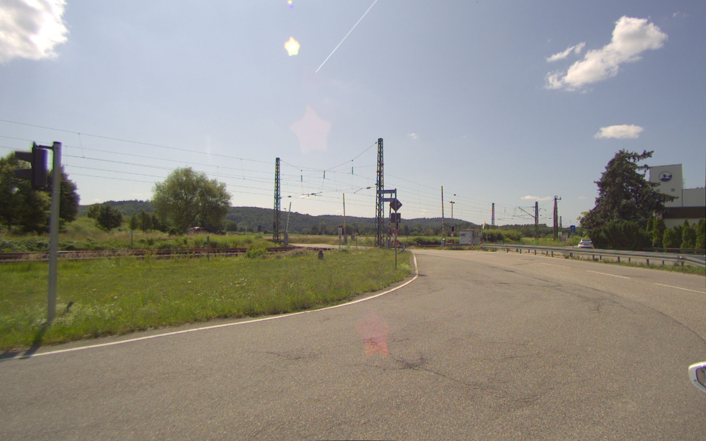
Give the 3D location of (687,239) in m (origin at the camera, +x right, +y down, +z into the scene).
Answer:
(26.23, 1.24, 28.66)

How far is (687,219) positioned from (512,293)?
122 feet

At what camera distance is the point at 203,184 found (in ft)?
206

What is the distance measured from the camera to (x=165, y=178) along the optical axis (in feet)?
199

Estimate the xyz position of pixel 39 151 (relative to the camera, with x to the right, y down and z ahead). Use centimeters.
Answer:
(-518, -113, 593)

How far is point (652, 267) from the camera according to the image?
18797 mm

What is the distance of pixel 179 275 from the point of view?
13660 mm

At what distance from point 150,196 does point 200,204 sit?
7.84 m

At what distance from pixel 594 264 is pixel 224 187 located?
6235 cm

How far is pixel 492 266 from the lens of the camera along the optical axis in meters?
16.6

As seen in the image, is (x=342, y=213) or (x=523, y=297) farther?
(x=342, y=213)

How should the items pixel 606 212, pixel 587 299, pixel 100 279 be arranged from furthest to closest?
pixel 606 212, pixel 100 279, pixel 587 299

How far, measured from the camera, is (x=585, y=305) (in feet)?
25.3

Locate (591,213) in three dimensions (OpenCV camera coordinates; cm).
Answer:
(2414, -92, 3713)

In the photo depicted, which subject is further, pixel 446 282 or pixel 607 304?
pixel 446 282

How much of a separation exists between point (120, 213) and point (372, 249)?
65764 mm

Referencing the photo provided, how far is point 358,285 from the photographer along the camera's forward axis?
10.4m

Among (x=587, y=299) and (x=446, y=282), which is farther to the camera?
(x=446, y=282)

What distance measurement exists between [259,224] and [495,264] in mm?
36874

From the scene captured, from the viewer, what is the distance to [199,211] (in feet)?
207

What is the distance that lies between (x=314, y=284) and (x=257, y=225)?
41.1 meters

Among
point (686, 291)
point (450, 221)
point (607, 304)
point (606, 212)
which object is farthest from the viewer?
point (450, 221)

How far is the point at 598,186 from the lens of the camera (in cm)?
3814
